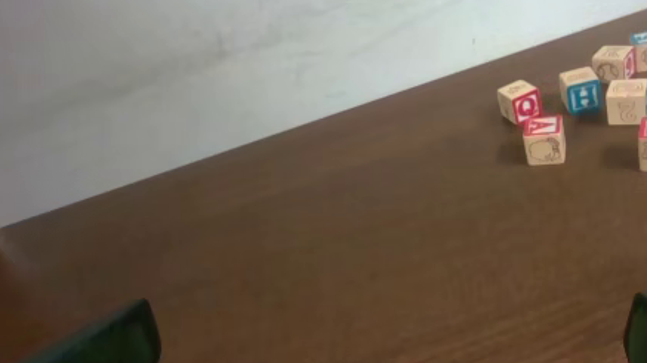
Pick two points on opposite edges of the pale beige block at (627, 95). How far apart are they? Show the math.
Real span: about 4.0 cm
Opposite edges: (627, 79), (627, 125)
Apparent span = 125 - 79 = 46 px
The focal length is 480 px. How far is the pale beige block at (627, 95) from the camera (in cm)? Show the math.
Distance from the camera = focal length * real span / apparent span = 480 * 4.0 / 46 = 41.7 cm
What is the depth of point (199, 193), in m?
0.56
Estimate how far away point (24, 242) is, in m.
0.59
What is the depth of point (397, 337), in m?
0.31
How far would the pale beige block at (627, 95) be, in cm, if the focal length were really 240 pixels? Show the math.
Distance from the camera = focal length * real span / apparent span = 240 * 4.0 / 46 = 20.9 cm
